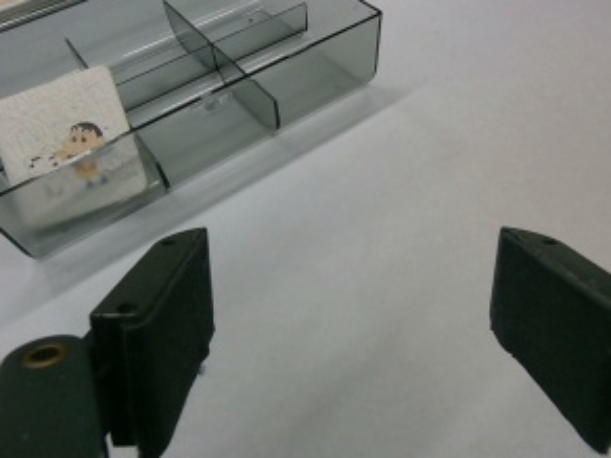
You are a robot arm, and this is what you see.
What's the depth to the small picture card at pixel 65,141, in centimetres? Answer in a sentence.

The distance from the camera to the small picture card at pixel 65,141 is 19.5 centimetres.

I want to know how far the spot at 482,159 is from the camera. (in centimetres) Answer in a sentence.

The spot at 482,159 has a depth from the camera of 21.0 centimetres.

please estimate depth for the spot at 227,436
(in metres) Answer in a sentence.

Relative to the camera, the spot at 227,436 sits at a depth of 0.147 metres.

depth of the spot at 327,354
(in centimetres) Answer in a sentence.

The spot at 327,354 sits 16.1 centimetres from the camera.

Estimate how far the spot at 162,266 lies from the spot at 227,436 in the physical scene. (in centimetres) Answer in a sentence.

From the spot at 227,436 to the spot at 162,266 it is 8.9 centimetres.

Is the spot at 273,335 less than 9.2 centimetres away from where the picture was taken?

No.

